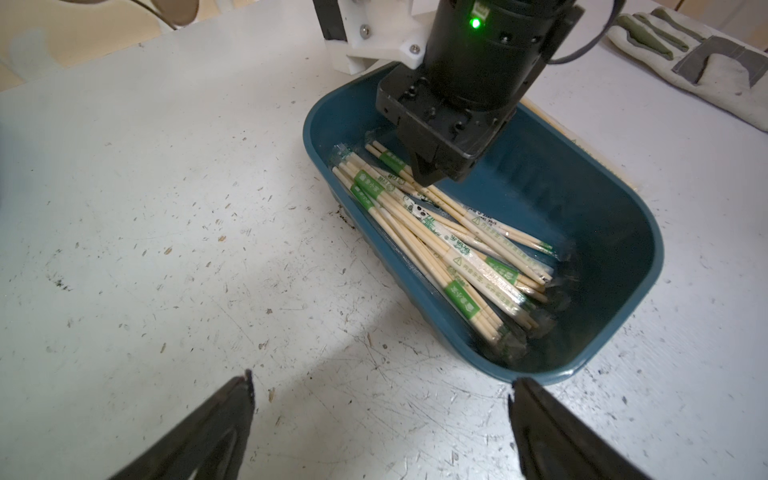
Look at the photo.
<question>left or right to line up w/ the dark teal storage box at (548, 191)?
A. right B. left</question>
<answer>A.</answer>
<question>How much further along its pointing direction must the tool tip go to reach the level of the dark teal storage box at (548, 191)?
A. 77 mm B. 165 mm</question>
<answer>B.</answer>
